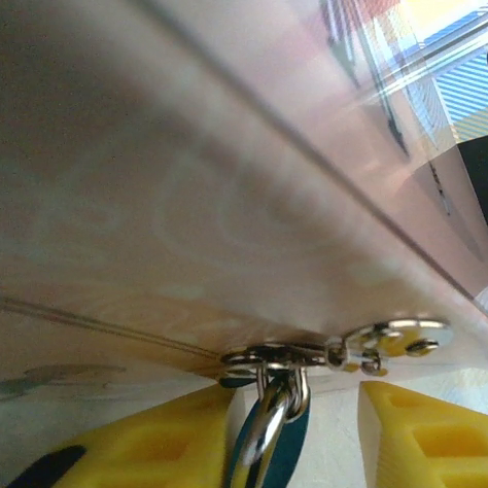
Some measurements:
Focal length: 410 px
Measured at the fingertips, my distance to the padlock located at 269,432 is 22 millimetres.
